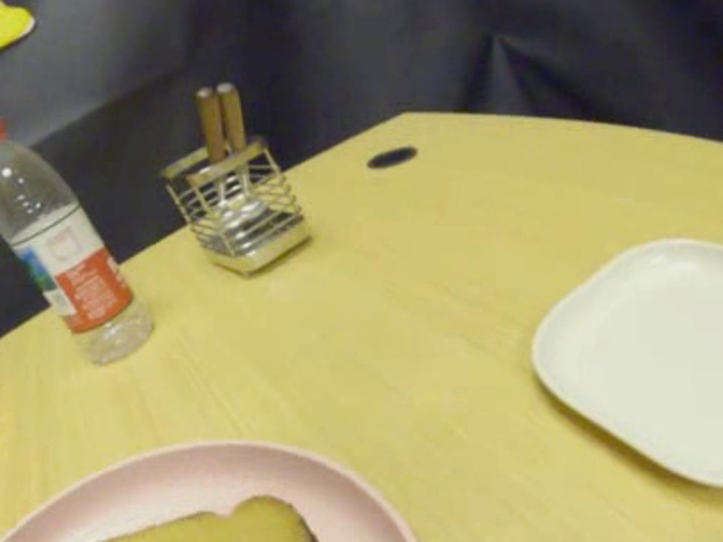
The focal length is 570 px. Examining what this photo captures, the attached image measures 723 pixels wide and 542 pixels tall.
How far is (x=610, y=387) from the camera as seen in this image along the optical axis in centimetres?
22.5

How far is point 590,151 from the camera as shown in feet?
1.61

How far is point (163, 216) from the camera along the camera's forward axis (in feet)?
2.60

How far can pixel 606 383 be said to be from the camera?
22.7cm

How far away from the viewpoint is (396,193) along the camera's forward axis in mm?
534

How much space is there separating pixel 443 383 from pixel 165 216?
2.070 feet

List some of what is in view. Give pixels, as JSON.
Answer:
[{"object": "wire utensil holder", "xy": [240, 204]}, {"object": "water bottle", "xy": [64, 247]}, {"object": "white square tray", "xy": [706, 356]}]

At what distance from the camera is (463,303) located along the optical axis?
335mm

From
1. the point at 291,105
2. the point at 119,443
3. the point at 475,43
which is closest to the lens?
the point at 119,443

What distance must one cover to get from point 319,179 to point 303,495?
49.5 centimetres

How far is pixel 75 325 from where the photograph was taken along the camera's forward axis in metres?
0.39

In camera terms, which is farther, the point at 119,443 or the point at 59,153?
the point at 59,153

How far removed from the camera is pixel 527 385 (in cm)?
25.4

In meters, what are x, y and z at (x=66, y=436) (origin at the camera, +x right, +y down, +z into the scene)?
(-0.195, 0.126, 0.329)

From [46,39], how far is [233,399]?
67.3 centimetres

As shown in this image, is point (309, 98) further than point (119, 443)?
Yes

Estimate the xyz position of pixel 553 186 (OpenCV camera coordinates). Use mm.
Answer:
(163, -83, 445)

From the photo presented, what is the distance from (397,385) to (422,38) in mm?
889
